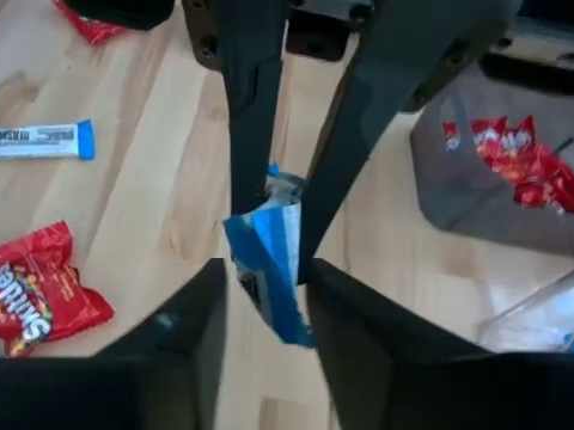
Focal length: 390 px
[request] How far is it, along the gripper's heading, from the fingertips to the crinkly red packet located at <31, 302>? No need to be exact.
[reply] Approximately 4 in
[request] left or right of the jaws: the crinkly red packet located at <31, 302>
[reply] Left
